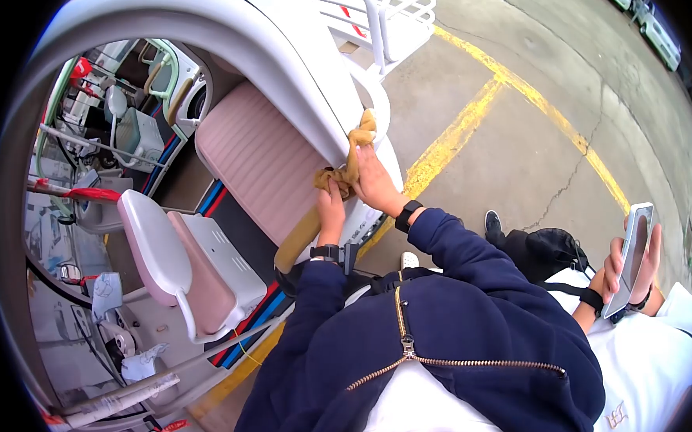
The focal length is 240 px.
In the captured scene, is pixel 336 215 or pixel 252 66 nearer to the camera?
pixel 252 66

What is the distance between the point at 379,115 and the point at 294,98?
0.309 meters

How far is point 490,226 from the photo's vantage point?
1189 millimetres

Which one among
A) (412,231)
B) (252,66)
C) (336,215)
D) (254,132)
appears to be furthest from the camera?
(254,132)

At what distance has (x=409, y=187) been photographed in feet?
4.537

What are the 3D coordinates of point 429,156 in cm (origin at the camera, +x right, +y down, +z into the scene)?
(50.2, -36.2, 137.0)

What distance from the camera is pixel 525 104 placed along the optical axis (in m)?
1.225

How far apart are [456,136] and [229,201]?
4.876 feet

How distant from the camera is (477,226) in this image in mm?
1294

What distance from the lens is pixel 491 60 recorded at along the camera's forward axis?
1327mm

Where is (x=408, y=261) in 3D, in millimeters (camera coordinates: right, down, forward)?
(340, 246, 1263)

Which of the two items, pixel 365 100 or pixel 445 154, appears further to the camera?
pixel 445 154

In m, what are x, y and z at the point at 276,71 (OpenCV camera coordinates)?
(-0.066, -0.136, 0.190)

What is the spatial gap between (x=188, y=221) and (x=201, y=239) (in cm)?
22.3

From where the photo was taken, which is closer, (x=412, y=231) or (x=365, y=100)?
(x=412, y=231)

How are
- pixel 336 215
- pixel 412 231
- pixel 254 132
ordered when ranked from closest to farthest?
pixel 412 231
pixel 336 215
pixel 254 132

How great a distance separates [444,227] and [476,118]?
51.97 inches

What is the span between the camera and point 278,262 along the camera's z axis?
61.9cm

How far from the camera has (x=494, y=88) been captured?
4.255 feet

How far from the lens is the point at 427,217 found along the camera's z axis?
419 mm

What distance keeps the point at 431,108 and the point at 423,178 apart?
0.504m

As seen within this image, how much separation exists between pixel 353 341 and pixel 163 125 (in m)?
2.409

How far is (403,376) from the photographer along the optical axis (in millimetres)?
170
